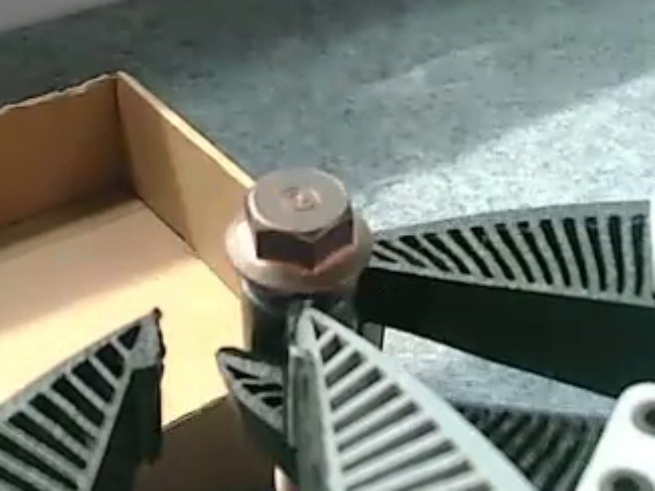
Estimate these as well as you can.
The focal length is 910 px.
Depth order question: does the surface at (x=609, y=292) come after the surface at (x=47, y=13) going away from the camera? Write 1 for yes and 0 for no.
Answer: 0
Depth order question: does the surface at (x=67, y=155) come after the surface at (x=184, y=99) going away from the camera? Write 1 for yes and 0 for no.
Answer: 0
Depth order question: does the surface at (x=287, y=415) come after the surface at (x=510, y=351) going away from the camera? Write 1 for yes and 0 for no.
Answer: 0
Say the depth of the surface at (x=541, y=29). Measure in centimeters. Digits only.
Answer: 48.9
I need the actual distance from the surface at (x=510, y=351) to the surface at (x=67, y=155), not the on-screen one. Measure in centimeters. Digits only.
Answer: 23.1
